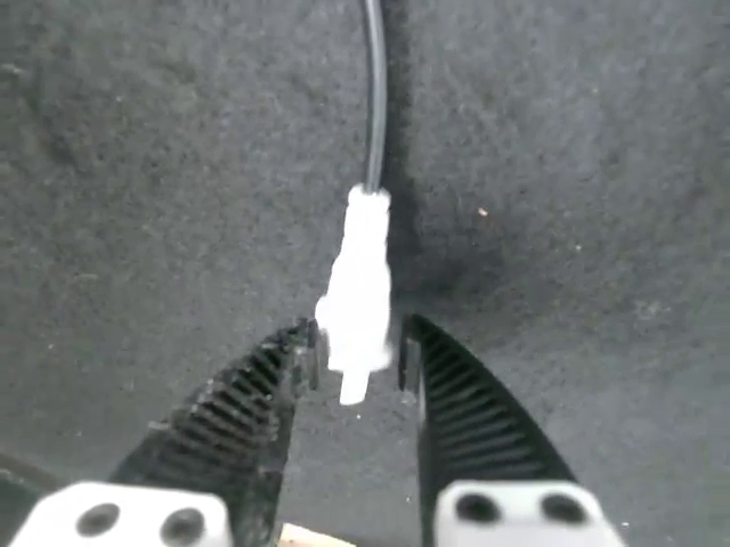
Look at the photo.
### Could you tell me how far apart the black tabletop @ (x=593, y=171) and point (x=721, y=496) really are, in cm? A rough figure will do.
15 cm

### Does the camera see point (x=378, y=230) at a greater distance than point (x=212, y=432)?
yep

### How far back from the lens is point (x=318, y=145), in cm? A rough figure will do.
11 cm

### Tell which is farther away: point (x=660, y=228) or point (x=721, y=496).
point (x=721, y=496)

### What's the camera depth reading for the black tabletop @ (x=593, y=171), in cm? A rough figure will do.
11 cm

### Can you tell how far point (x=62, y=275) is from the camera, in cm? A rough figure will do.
14 cm

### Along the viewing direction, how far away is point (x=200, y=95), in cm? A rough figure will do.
11 cm

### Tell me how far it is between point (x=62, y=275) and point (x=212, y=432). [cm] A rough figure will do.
8 cm

